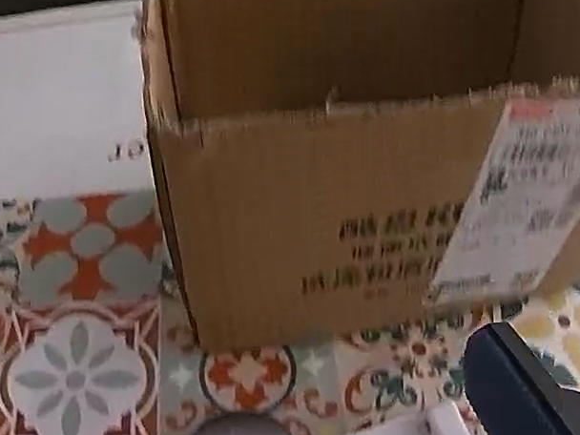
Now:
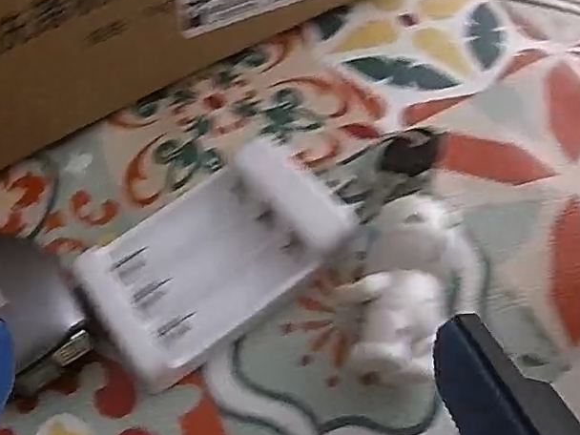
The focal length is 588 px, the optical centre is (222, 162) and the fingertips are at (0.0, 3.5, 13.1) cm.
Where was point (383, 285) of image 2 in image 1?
out of view
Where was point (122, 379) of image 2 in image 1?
out of view
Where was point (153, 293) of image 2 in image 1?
out of view
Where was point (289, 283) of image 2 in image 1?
out of view
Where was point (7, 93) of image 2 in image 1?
[288, 309]
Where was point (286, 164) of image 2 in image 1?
[460, 420]
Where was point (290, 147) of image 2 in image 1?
[460, 402]
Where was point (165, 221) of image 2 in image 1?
out of view
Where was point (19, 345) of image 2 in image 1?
out of view
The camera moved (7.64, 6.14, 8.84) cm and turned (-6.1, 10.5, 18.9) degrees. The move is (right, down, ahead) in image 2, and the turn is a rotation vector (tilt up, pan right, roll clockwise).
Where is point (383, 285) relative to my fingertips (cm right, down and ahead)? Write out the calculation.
In image 1: out of view, so can't triangulate
Depth by eye ≈ 14.8 cm
Right of the camera ≈ 4.2 cm
Down from the camera ≈ 3.2 cm
Offset = (right, down, depth) - fingertips = (4.2, 3.2, 14.8) - (0.0, 3.5, 13.1) = (4.2, -0.3, 1.7) cm
Between the fingers? no
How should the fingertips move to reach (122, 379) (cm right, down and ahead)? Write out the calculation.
In image 1: out of view, so can't triangulate
Depth by eye ≈ 16.7 cm
Right of the camera ≈ -3.0 cm
Down from the camera ≈ 6.5 cm
Offset = (right, down, depth) - fingertips = (-3.0, 6.5, 16.7) - (0.0, 3.5, 13.1) = (-3.0, 3.0, 3.6) cm
Between the fingers? no
